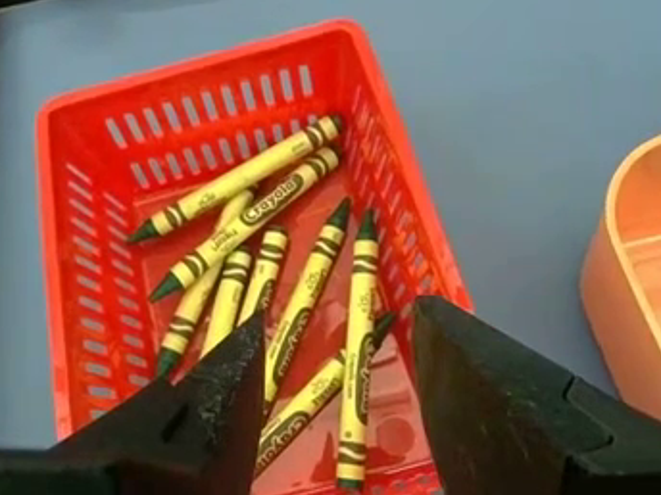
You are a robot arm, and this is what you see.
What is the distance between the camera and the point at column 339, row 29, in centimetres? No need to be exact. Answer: 21 centimetres
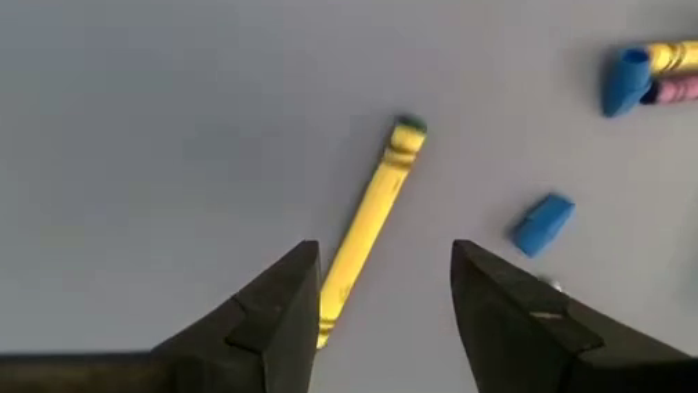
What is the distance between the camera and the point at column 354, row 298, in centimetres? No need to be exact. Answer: 15 centimetres
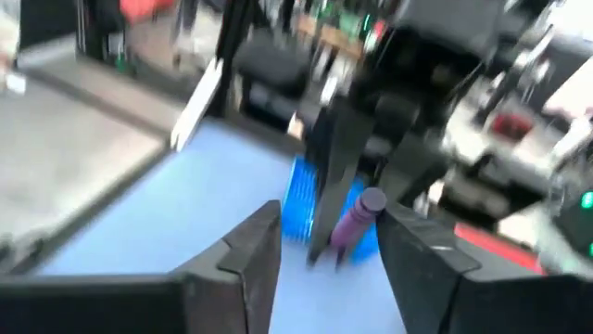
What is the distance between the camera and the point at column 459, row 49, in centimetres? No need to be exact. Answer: 14 centimetres
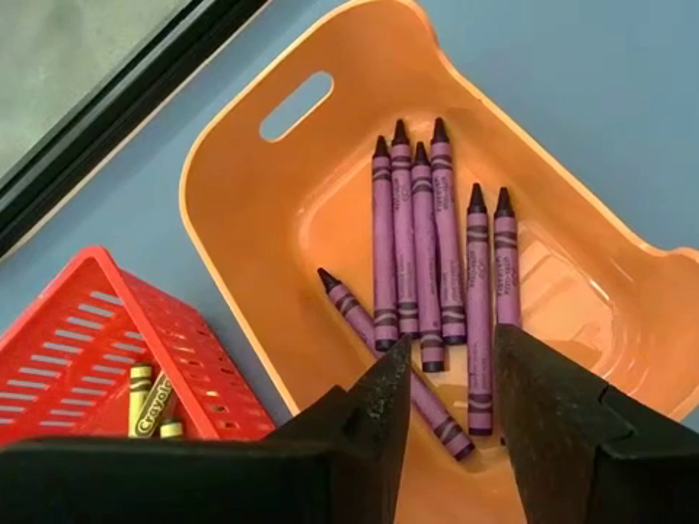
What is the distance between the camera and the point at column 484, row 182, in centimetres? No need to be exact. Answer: 18 centimetres
